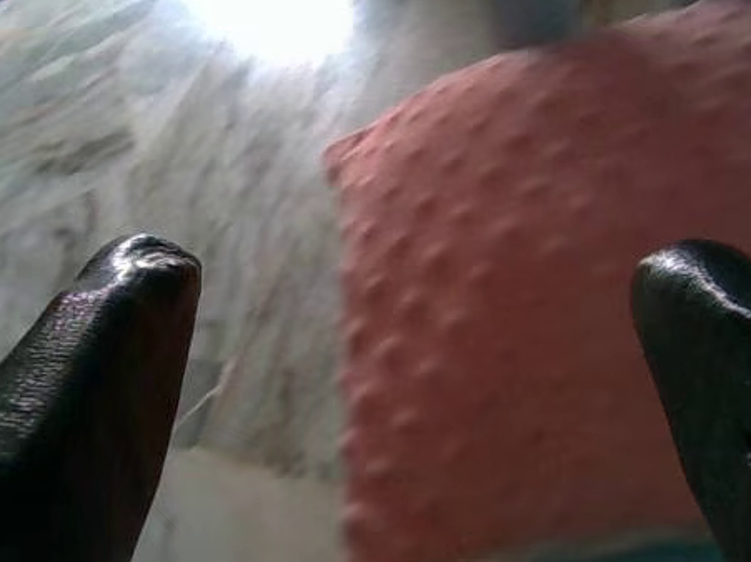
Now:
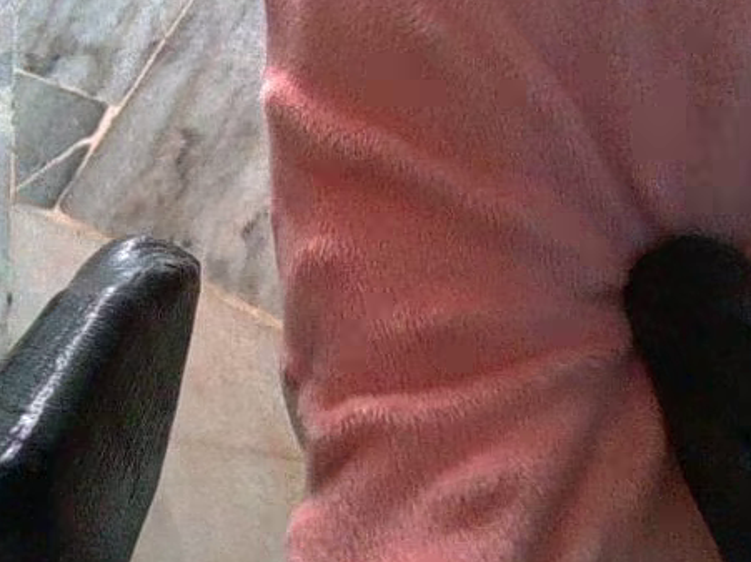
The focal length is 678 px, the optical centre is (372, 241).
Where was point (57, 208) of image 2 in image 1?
[197, 447]
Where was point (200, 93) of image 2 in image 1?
[292, 342]
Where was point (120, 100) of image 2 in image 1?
[234, 357]
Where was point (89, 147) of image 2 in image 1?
[214, 396]
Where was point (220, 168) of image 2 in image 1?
[315, 393]
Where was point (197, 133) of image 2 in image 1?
[294, 371]
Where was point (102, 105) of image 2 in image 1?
[220, 363]
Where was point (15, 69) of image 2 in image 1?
hidden
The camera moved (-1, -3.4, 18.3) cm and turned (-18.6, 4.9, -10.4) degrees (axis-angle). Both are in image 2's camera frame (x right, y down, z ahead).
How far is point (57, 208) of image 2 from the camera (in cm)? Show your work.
In image 1: (197, 447)
Lens distortion: small
Corrected for the turn = (197, 447) rotated by (18.6, -4.9, 10.4) degrees = (127, 185)
Disparity in x = 127 - 57 = 70 px
Pixels from centre = 127 - 372 = -245 px
Depth = (focal length * move right - pixels from centre * move ahead) / disparity = (678 * (-1) - (-245) * 18.3) / 70 = (-678 - (-4483.5)) / 70 = 3805.5 / 70 = 54.4 cm
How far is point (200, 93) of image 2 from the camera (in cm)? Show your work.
In image 1: (292, 342)
Lens distortion: small
Corrected for the turn = (292, 342) rotated by (18.6, -4.9, 10.4) degrees = (234, 99)
Disparity in x = 234 - 200 = 34 px
Pixels from centre = 234 - 372 = -138 px
Depth = (focal length * move right - pixels from centre * move ahead) / disparity = (678 * (-1) - (-138) * 18.3) / 34 = (-678 - (-2525.4)) / 34 = 1847.4 / 34 = 54.3 cm
